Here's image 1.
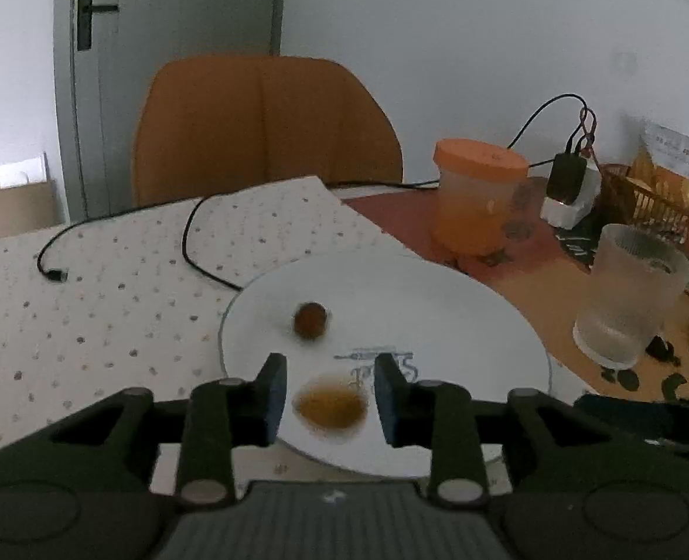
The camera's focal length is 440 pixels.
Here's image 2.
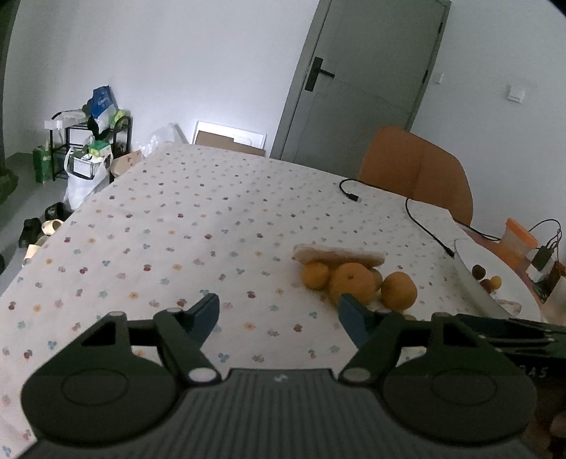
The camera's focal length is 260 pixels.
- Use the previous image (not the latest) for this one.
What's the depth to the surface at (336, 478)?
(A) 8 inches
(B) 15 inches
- (A)
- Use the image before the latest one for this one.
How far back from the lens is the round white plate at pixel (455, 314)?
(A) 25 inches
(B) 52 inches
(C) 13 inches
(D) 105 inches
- (C)
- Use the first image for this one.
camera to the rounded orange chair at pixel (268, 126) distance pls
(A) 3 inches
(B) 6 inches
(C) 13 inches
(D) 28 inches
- (D)
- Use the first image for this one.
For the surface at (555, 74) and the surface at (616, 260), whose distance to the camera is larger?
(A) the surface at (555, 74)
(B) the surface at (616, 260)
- (A)
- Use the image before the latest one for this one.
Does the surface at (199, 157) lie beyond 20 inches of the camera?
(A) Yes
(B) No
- (A)
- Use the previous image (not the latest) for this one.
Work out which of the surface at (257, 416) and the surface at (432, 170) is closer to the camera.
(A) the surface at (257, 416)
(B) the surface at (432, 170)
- (A)
